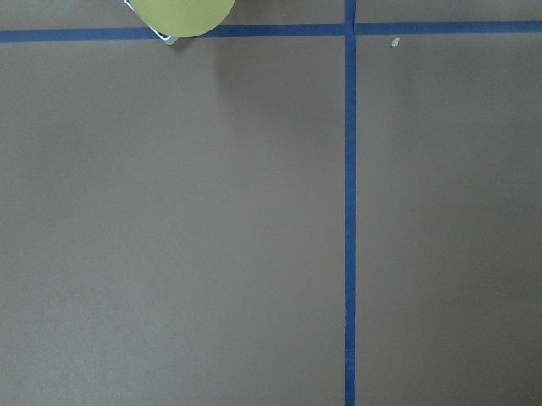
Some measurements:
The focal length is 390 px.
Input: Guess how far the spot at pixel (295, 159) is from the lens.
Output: That's 35.4 centimetres.
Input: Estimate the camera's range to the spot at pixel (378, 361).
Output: Roughly 37.5 centimetres.
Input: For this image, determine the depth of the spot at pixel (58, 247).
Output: 36.1 centimetres, roughly.
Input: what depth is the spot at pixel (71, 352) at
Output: It's roughly 37.2 centimetres from the lens.
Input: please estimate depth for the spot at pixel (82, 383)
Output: It's about 37.6 centimetres away.
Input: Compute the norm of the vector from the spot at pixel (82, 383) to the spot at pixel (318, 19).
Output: 40.0 centimetres or so.
